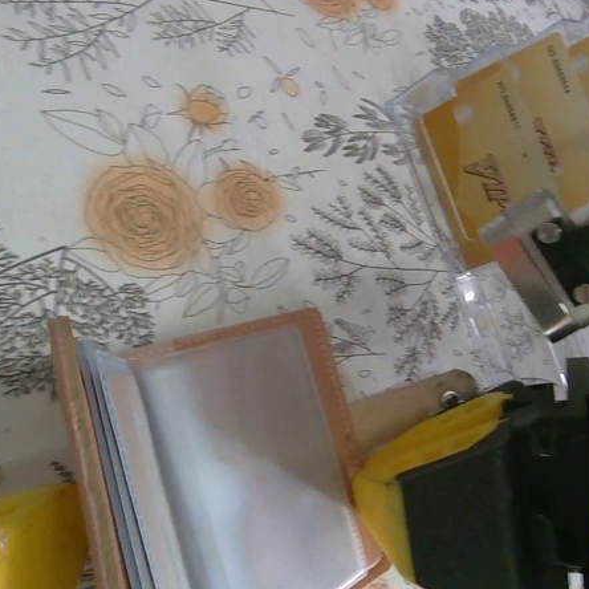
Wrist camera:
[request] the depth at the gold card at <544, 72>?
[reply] 0.250 m.
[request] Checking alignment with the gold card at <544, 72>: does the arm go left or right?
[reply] Right.
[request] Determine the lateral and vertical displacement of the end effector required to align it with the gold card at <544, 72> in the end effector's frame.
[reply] Right 0.100 m; up 0.069 m.
